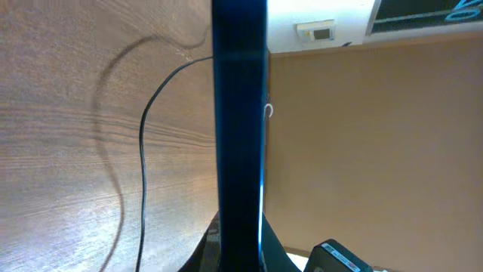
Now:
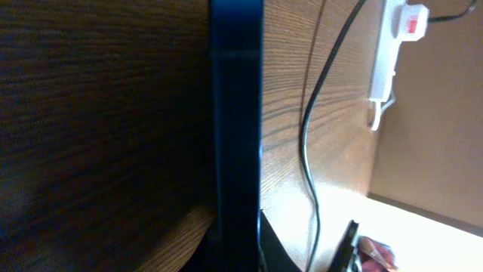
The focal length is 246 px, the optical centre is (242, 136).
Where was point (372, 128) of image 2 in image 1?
hidden
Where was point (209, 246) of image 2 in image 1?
on the gripper
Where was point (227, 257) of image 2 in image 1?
on the gripper
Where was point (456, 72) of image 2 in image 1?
[302, 143]
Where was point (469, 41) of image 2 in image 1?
[305, 123]
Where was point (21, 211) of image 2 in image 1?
out of view
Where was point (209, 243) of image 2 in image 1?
on the gripper
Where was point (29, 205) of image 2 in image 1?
out of view
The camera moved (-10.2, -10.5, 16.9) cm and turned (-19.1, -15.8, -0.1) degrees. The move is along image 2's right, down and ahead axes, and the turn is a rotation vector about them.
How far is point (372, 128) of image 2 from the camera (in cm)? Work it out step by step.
In image 1: hidden, so can't triangulate
Depth ≈ 52.6 cm
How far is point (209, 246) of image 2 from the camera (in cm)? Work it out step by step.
In image 1: it moves with the camera, so can't triangulate
Depth ≈ 6.5 cm
